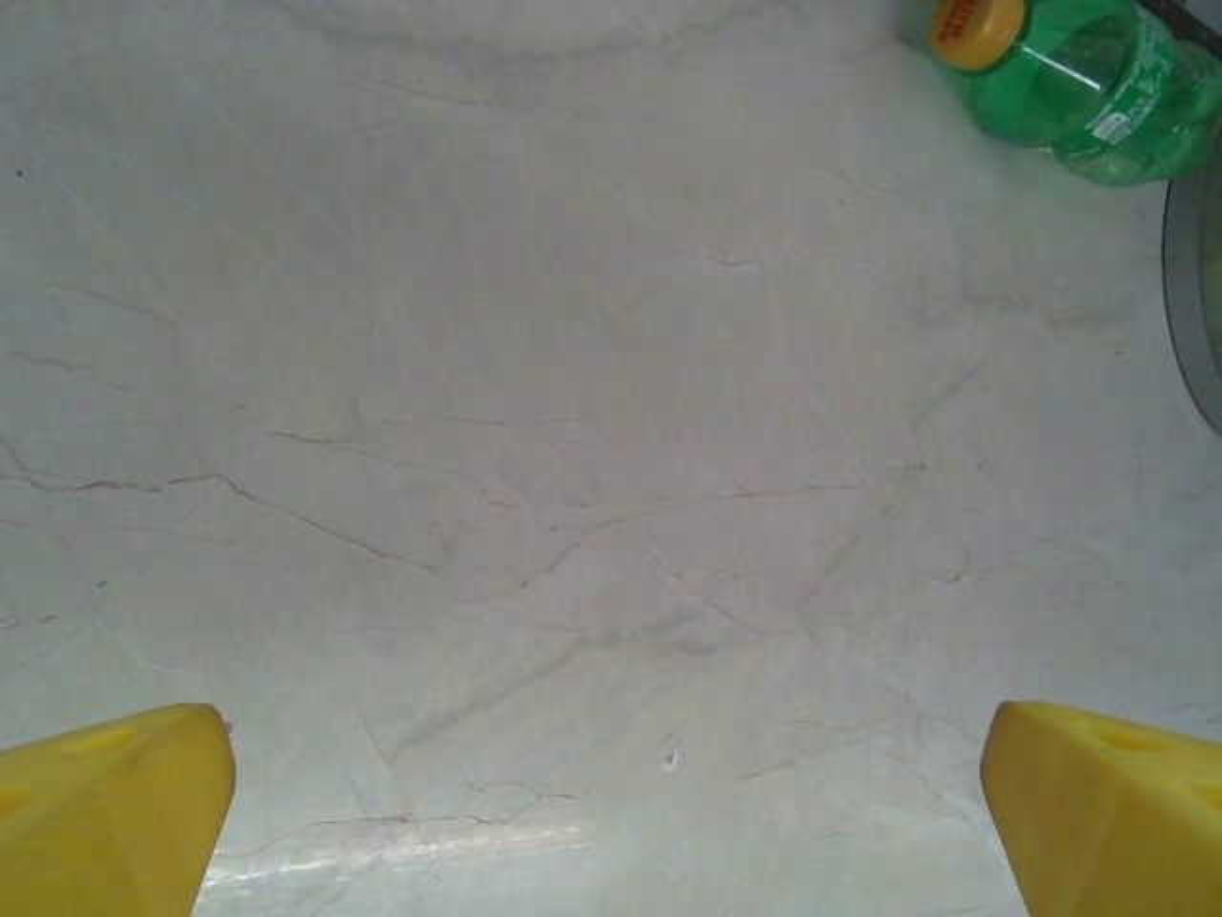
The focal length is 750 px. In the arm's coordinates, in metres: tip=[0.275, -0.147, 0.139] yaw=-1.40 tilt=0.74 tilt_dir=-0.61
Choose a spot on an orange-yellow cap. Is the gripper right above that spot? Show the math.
Orange-yellow cap: at (974, 33)
Where the gripper would land: (353, 618)
Gap right in the image ≈ 0.210 m
Gap up in the image ≈ 0.199 m
Image right, in the arm's axes = (cos(yaw), sin(yaw)) = (cos(-1.40), sin(-1.40)) = (0.170, -0.985)
Image up, in the arm's axes = (-sin(yaw), cos(yaw)) = (0.985, 0.170)
Move = gap right · image right + gap up · image up = 0.210 · (0.170, -0.985) + 0.199 · (0.985, 0.170) = (0.232, -0.173) m
Target = tip + move = (0.275, -0.147) + (0.232, -0.173) = (0.507, -0.320) m
Distance to move = √(0.232² + (-0.173)²) = 0.289 m
Lined up (within 0.02 m)? 0.289 ≥ 0.02, so no
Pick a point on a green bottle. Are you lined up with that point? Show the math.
Green bottle: at (1089, 85)
Where the gripper would land: (353, 618)
Gap right in the image ≈ 0.257 m
Gap up in the image ≈ 0.185 m
Image right, in the arm's axes = (cos(yaw), sin(yaw)) = (cos(-1.40), sin(-1.40)) = (0.170, -0.985)
Image up, in the arm's axes = (-sin(yaw), cos(yaw)) = (0.985, 0.170)
Move = gap right · image right + gap up · image up = 0.257 · (0.170, -0.985) + 0.185 · (0.985, 0.170) = (0.226, -0.222) m
Target = tip + move = (0.275, -0.147) + (0.226, -0.222) = (0.501, -0.369) m
Distance to move = √(0.226² + (-0.222)²) = 0.317 m
Lined up (within 0.02 m)? 0.317 ≥ 0.02, so no
